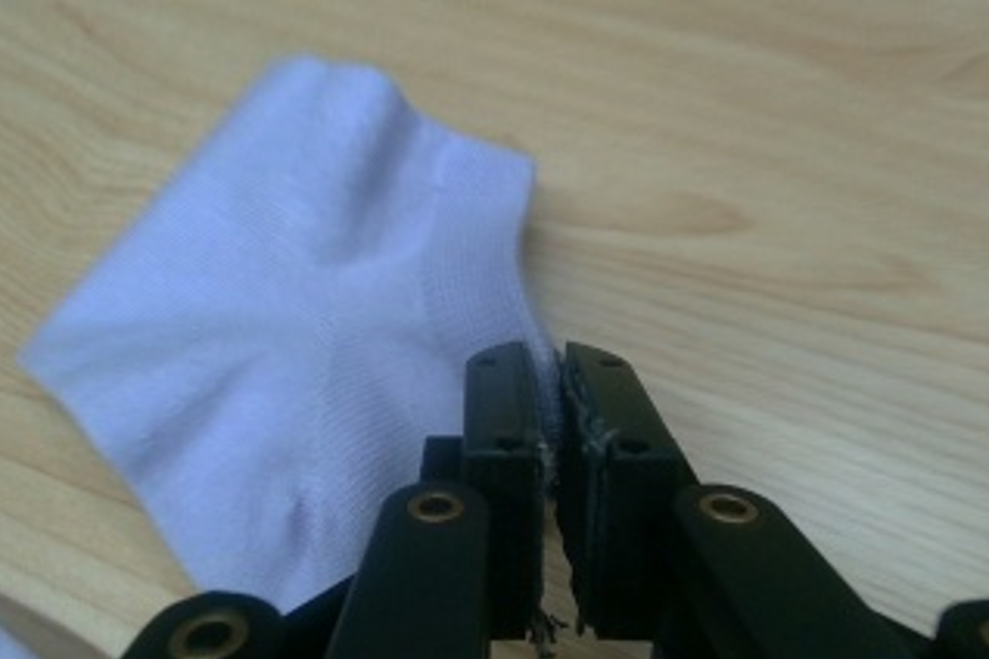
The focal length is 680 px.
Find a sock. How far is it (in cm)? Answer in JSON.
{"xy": [250, 355], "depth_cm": 10.1}
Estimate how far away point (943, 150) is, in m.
0.148
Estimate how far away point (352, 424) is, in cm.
9.5
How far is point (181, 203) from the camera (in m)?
0.121
